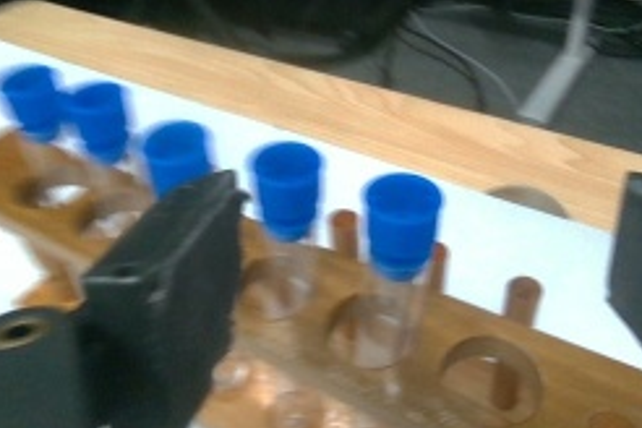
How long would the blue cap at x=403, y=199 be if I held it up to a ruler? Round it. It comes to about 2 cm.
